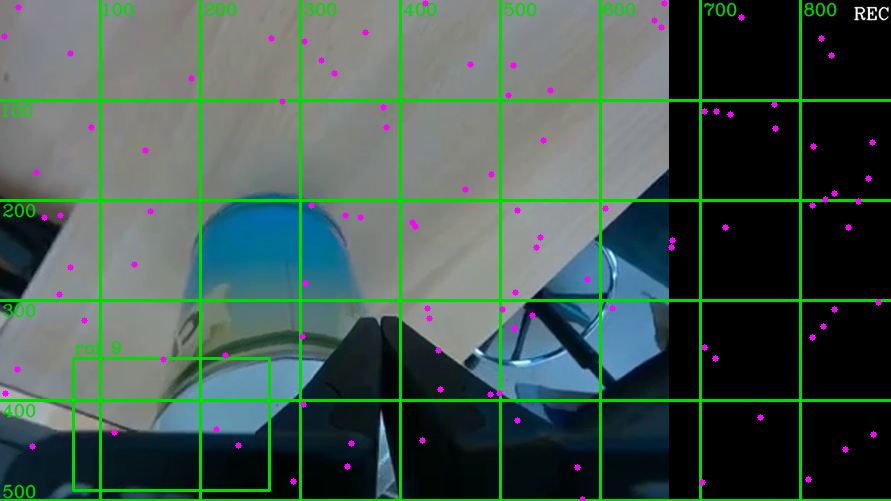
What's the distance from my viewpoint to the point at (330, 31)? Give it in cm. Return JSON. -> {"value_cm": 16.2}
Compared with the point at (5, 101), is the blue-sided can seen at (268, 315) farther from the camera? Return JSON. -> {"value": false}
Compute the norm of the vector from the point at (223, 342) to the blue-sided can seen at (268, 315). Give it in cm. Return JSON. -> {"value_cm": 1.4}
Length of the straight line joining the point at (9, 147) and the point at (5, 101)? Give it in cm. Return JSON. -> {"value_cm": 3.0}
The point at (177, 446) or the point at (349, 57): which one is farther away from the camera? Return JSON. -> {"value": "point at (349, 57)"}
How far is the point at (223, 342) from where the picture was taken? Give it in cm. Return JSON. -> {"value_cm": 12.6}
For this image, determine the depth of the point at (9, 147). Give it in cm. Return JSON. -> {"value_cm": 30.2}
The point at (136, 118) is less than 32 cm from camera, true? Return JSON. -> {"value": true}
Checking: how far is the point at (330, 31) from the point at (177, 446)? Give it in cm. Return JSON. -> {"value_cm": 15.6}
